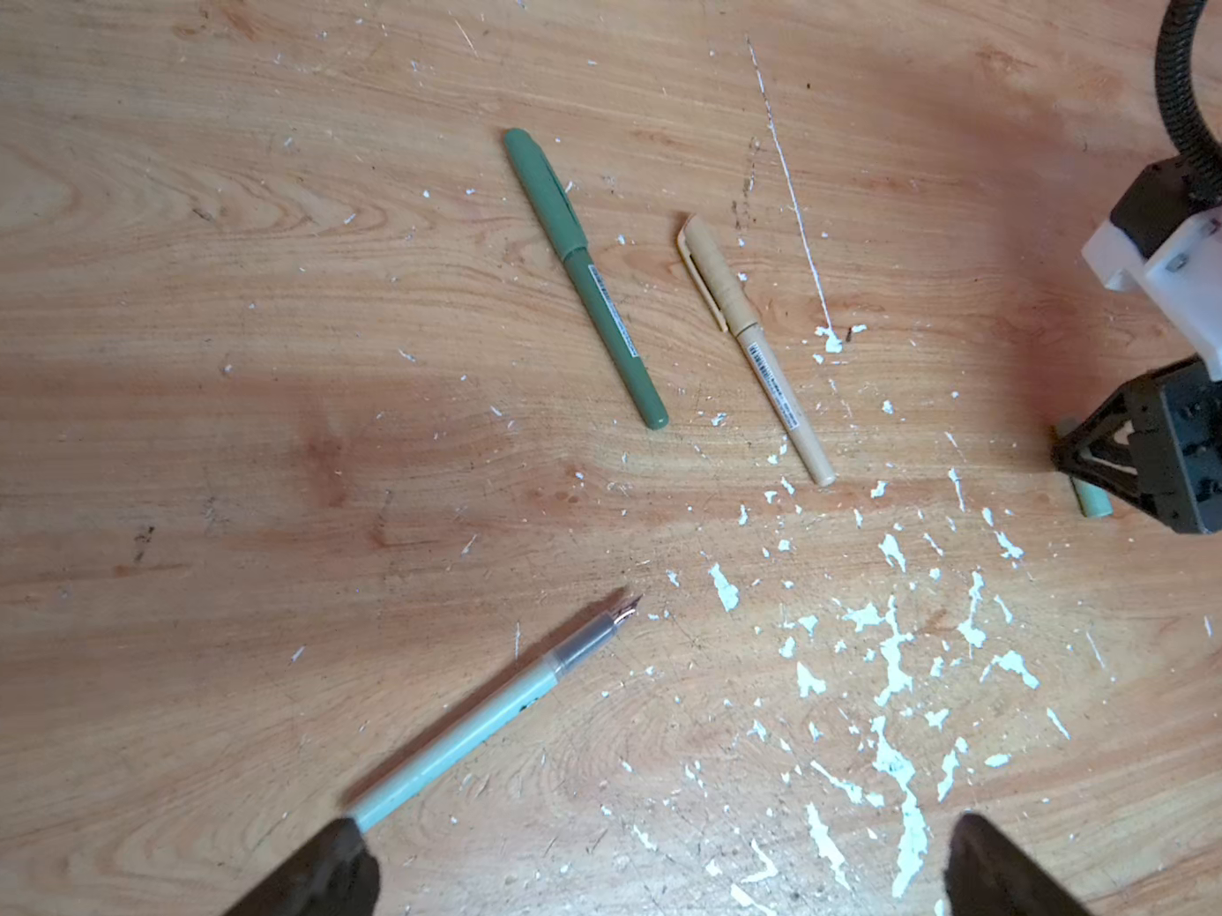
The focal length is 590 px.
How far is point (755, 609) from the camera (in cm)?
26.8
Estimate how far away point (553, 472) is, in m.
0.250
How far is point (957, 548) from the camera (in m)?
0.315
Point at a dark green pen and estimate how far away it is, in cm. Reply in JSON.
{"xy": [583, 274], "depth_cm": 26.3}
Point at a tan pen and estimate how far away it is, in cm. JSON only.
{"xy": [752, 348], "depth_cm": 28.7}
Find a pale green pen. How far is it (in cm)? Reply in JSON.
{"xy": [470, 726], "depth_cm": 21.1}
